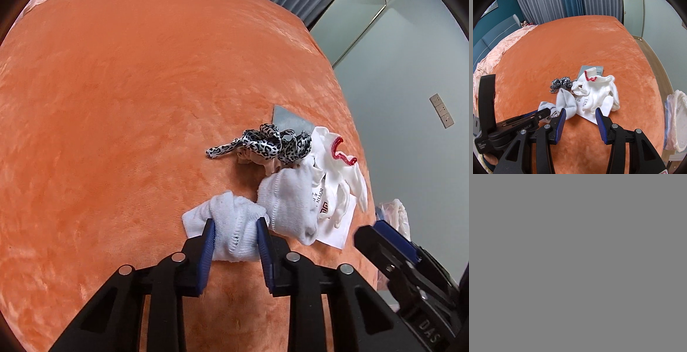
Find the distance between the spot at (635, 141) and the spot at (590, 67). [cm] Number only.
25.3
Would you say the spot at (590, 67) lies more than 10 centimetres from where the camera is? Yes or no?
Yes
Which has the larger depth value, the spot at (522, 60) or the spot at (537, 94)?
spot at (522, 60)
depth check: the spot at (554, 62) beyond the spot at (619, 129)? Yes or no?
Yes
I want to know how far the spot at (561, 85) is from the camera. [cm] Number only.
19.1
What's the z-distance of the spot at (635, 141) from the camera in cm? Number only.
5.4
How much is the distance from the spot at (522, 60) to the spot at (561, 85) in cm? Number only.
44.6
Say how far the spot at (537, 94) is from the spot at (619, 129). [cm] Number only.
26.8
